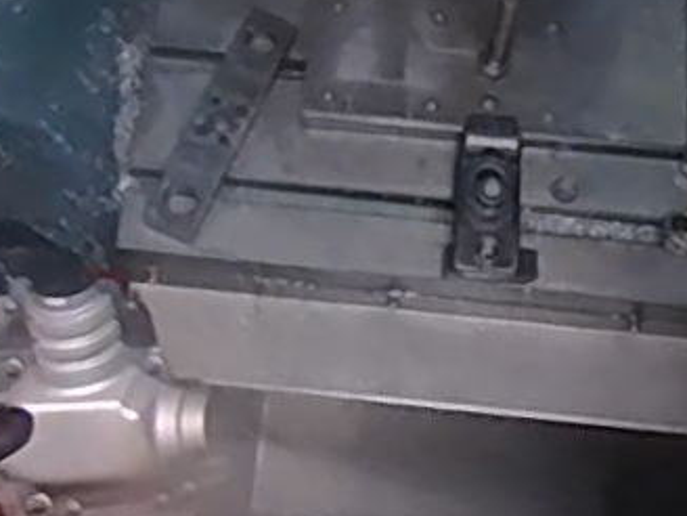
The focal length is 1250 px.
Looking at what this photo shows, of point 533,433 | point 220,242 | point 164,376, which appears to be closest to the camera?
point 164,376

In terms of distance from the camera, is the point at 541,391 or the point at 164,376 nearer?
the point at 164,376

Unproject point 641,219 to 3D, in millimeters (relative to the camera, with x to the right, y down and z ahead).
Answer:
(232, -30, 971)

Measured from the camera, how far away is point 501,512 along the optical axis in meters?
1.14

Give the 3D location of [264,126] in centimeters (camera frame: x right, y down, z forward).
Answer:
(-6.1, -10.2, 97.3)

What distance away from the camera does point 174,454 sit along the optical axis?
0.70 metres

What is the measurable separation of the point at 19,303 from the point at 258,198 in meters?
0.31

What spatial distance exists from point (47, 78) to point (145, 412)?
1.797 ft

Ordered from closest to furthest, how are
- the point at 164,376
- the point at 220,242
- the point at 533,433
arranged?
the point at 164,376
the point at 220,242
the point at 533,433

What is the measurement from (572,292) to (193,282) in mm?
301

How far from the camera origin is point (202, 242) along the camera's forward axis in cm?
93.9

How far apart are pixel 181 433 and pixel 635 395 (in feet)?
1.48

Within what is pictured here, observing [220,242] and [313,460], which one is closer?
[220,242]

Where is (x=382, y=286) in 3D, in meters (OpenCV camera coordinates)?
(0.031, 0.022, 0.982)

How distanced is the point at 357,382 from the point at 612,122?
29.0 centimetres

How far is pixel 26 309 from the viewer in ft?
2.29

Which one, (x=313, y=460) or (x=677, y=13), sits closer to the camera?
(x=677, y=13)

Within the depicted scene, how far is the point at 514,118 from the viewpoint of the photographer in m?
0.97

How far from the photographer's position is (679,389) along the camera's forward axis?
1.01 metres

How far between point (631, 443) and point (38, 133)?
0.59 meters

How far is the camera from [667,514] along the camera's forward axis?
3.580 feet

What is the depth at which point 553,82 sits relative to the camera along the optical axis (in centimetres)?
98.9

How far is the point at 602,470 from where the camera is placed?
1.11 meters
